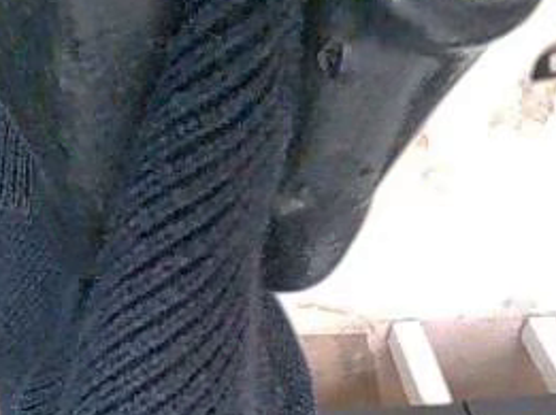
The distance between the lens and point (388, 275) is 106.6 cm.
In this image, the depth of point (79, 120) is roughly 6.1 cm.
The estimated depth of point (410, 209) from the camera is 101.5 cm.
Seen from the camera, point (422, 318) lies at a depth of 112.0 cm.
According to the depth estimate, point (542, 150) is 100.8 cm from the camera.
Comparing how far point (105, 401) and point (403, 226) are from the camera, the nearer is point (105, 401).
